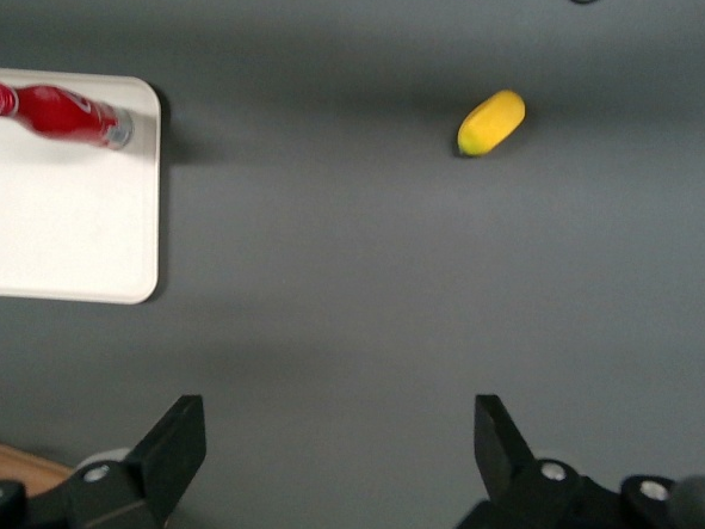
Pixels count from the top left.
| forward distance from fingertips along the approach axis to the bottle | 28.6 centimeters. |
| the bottle L/R of the gripper | Left. |
| TCP vertical move in camera frame for the bottle | Up. |
